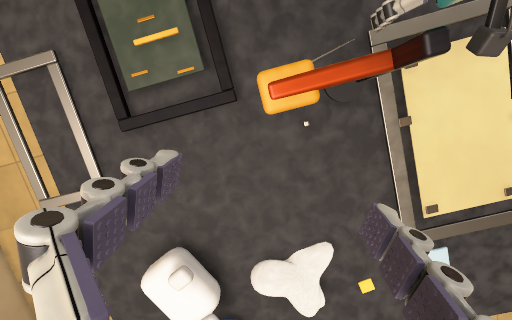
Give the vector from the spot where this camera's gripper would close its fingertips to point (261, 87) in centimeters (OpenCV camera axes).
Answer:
(-0.3, -11.9, 17.9)

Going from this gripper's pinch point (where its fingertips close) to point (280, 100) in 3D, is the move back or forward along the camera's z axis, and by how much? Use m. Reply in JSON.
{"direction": "forward", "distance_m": 0.179}

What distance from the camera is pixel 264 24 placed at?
1.729 ft

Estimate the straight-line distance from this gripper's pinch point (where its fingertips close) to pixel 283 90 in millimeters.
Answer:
209

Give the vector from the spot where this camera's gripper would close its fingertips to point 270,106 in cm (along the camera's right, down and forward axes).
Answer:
(0.9, -9.3, 18.1)

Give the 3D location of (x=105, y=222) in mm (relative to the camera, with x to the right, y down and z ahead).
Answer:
(-52, 22, 83)

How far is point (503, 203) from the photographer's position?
1.919 feet

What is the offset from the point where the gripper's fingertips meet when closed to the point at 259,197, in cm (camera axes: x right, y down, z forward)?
(-0.2, 7.3, 45.0)

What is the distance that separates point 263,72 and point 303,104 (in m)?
0.07

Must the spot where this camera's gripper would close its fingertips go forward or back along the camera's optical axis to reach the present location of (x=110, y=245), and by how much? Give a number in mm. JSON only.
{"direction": "back", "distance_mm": 57}

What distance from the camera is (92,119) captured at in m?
0.57

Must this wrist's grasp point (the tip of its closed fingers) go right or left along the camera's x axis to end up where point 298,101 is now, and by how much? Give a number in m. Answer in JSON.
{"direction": "right", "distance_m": 0.047}

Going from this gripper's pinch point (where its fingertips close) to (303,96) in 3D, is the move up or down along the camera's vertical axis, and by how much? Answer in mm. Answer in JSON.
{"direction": "up", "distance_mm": 106}

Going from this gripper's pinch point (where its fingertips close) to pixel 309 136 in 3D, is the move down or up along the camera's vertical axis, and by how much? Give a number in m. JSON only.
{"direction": "up", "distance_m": 0.076}

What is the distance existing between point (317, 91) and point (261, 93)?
7.6 cm

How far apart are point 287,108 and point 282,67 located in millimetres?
54

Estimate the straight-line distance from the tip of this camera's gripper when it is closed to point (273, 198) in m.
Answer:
0.46

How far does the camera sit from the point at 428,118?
0.54 metres

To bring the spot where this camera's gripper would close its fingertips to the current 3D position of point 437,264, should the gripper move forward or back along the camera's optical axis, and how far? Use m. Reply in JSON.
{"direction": "back", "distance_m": 0.049}

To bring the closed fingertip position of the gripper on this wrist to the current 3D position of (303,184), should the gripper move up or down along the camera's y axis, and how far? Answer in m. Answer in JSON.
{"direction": "down", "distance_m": 0.039}
